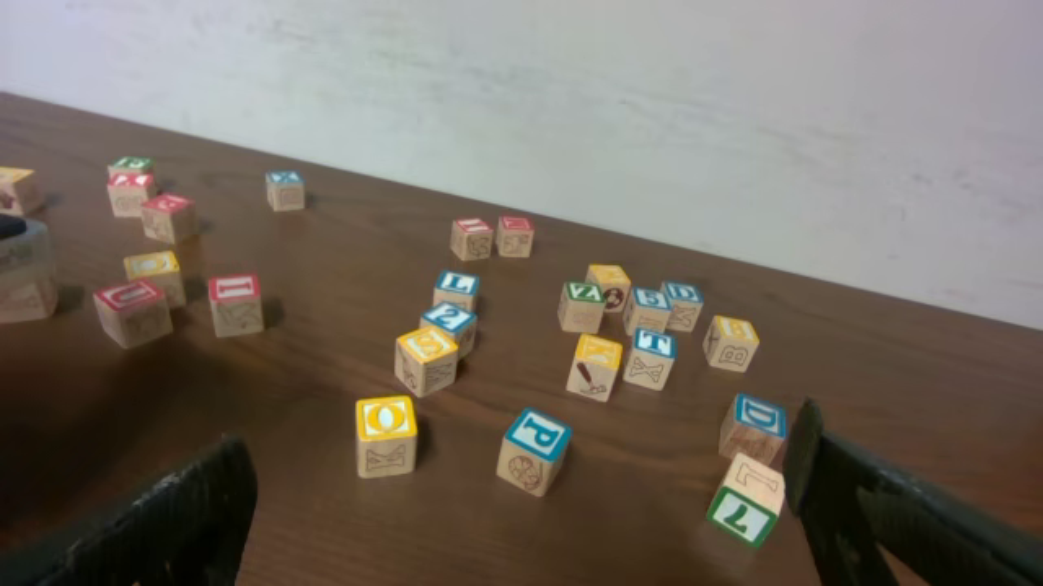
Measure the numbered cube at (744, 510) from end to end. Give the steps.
Physical size ≈ 4.2 cm
Endpoints: (732, 535), (766, 466)
Apparent size = √((766 - 732)² + (535 - 466)²) = 77 px
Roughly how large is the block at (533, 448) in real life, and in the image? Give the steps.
Physical size ≈ 4.2 cm
Endpoints: (515, 486), (549, 418)
Apparent size = √((549 - 515)² + (486 - 418)²) = 76 px
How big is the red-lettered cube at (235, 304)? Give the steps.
Physical size ≈ 4.1 cm
Endpoints: (232, 275), (240, 335)
Apparent size = √((240 - 232)² + (335 - 275)²) = 61 px
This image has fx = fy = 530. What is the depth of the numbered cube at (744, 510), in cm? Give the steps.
Depth = focal length × physical size / apparent size = 530 × 4.2 / 77 = 28.9 cm
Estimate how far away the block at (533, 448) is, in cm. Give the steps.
Depth = focal length × physical size / apparent size = 530 × 4.2 / 76 = 29.3 cm
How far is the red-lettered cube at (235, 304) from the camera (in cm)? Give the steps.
Depth = focal length × physical size / apparent size = 530 × 4.1 / 61 = 35.6 cm
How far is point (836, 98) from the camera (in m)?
0.508
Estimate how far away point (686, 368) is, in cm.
41.4
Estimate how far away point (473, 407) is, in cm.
33.9
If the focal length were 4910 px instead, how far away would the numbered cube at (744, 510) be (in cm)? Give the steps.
Depth = focal length × physical size / apparent size = 4910 × 4.2 / 77 = 267.8 cm
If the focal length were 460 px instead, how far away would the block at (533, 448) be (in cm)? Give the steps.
Depth = focal length × physical size / apparent size = 460 × 4.2 / 76 = 25.4 cm
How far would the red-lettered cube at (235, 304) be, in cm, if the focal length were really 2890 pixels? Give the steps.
Depth = focal length × physical size / apparent size = 2890 × 4.1 / 61 = 194.2 cm
